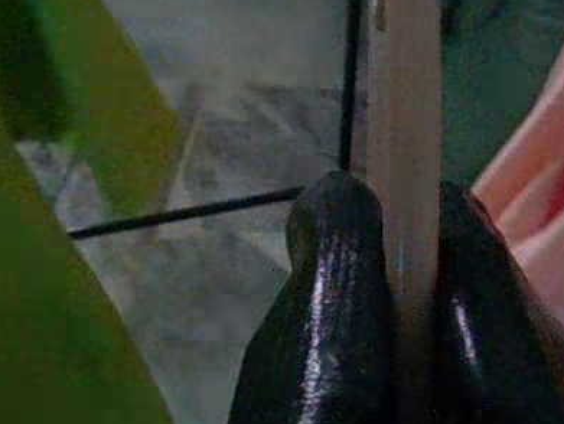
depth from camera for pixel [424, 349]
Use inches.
Roughly 2.6 inches.
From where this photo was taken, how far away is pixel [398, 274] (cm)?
It's about 6.7 centimetres away.
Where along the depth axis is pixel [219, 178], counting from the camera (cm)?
Pixel [219, 178] sits about 94.1 centimetres away.
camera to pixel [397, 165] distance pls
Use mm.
The camera is 69 millimetres from pixel [397, 165].
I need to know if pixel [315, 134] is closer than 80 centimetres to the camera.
Nope.
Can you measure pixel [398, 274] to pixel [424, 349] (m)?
It comes to 0.009 metres.
